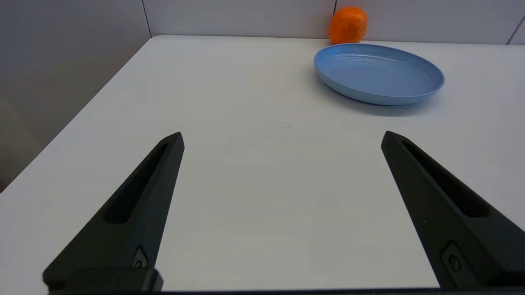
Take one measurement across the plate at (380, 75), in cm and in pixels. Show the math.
Real size ≈ 19.3 cm
Edge pixels: (314, 64), (442, 85)
Apparent size = √((442 − 314)² + (85 − 64)²) = 130 px
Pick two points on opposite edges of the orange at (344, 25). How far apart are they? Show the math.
Real size ≈ 7.1 cm
Edge pixels: (329, 25), (367, 25)
Apparent size = 367 − 329 = 38 px
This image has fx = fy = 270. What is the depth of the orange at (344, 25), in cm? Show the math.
Depth = focal length × real size / apparent size = 270 × 7.1 / 38 = 50.4 cm
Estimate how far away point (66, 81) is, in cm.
65.6
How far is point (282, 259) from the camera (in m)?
0.205
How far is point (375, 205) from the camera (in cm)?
24.5
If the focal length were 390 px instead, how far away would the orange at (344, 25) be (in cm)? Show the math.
Depth = focal length × real size / apparent size = 390 × 7.1 / 38 = 72.9 cm
